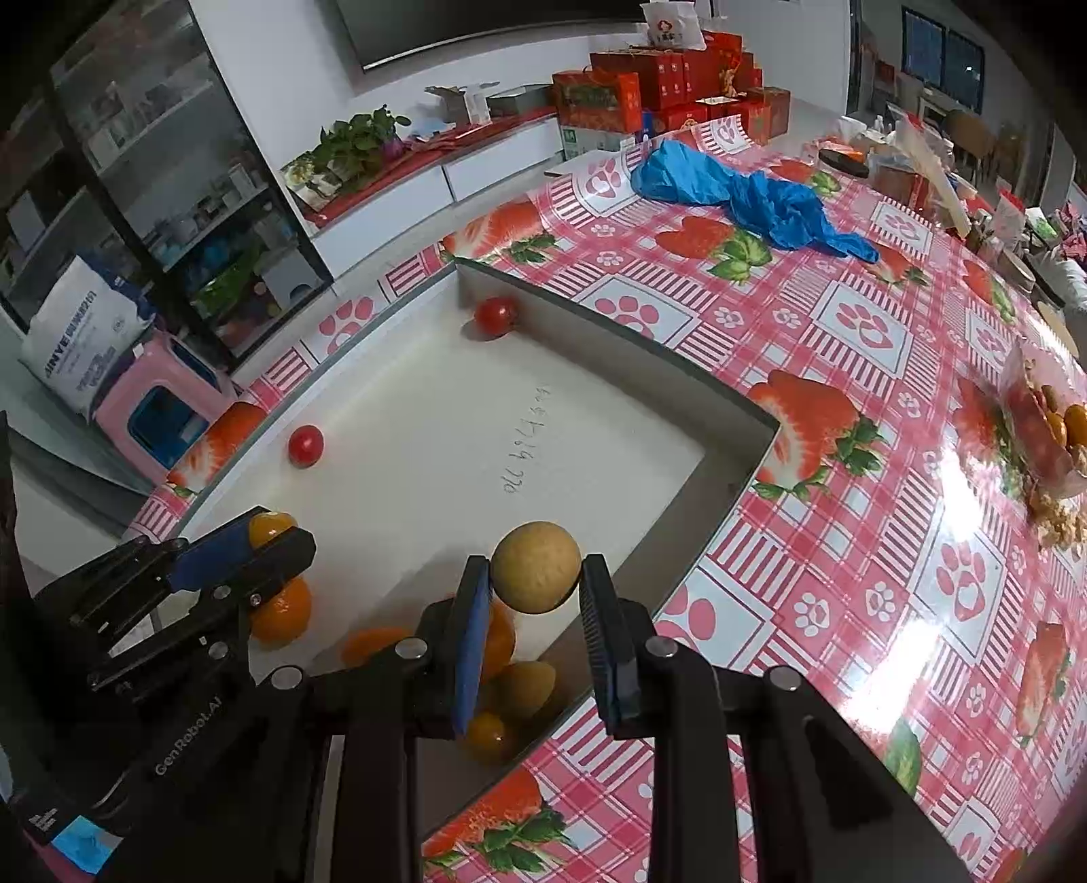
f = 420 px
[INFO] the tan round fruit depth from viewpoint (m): 0.11
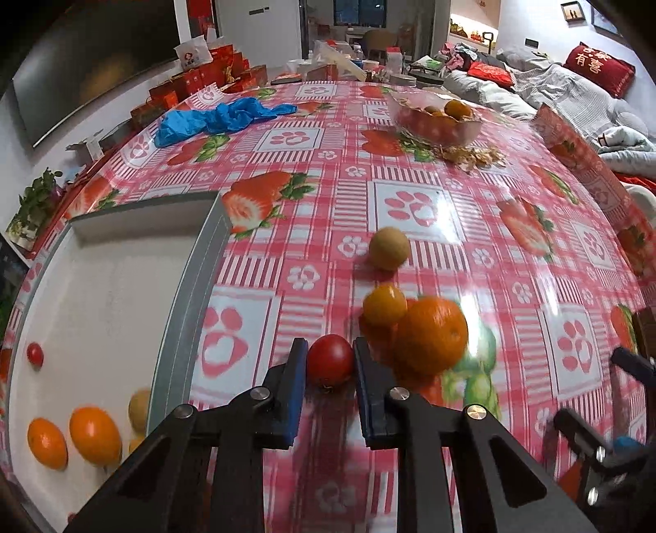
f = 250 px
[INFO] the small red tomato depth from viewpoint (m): 0.11
